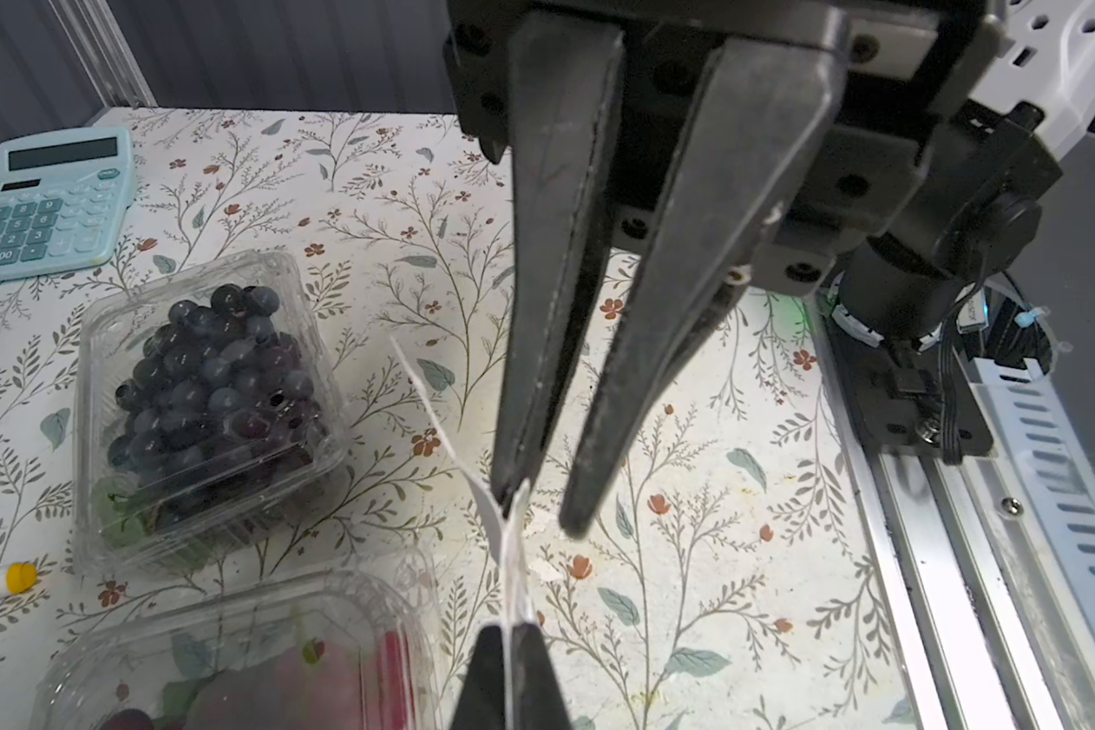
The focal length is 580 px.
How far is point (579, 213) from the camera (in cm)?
9.8
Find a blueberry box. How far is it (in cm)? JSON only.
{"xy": [206, 390], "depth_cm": 32.3}
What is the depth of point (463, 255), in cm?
47.5
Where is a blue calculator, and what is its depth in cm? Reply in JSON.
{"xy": [62, 190], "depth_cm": 52.1}
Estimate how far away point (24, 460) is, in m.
0.37
